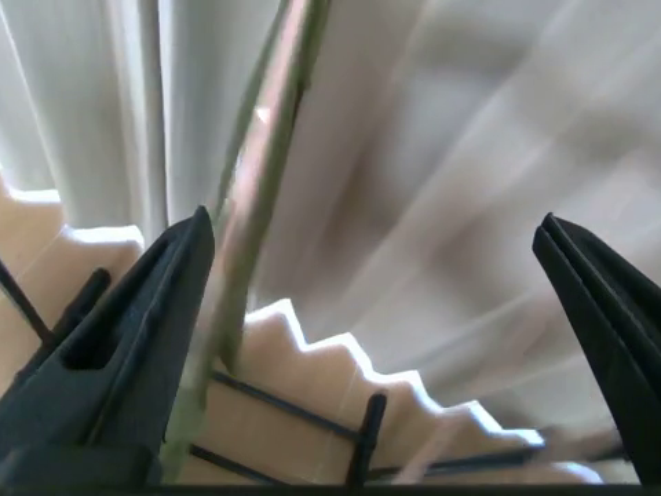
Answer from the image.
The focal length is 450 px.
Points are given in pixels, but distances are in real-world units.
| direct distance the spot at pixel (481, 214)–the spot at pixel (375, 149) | 164 millimetres |
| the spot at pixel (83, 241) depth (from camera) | 1034 millimetres |
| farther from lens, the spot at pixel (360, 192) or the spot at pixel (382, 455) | the spot at pixel (382, 455) |
